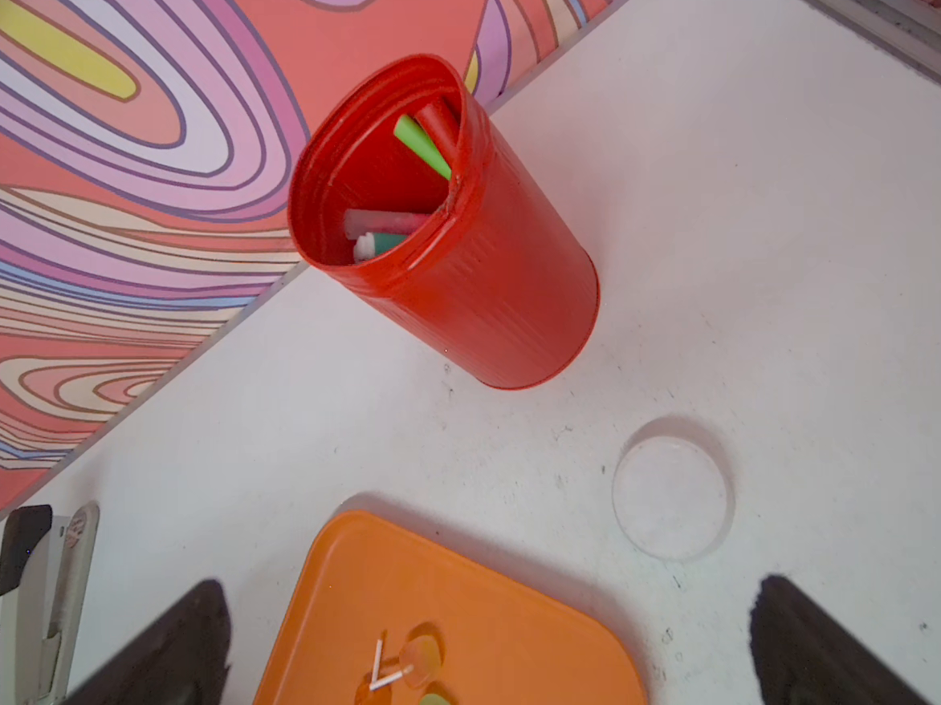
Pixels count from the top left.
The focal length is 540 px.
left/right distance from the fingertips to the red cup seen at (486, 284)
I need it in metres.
0.006 m left
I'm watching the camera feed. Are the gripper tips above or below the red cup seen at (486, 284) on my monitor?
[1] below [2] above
1
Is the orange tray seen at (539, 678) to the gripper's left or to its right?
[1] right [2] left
1
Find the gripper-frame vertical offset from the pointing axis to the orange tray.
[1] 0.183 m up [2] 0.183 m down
2
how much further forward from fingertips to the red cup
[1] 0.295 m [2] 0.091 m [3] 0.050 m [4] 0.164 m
4
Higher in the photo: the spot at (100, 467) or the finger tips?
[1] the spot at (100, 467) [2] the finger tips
1
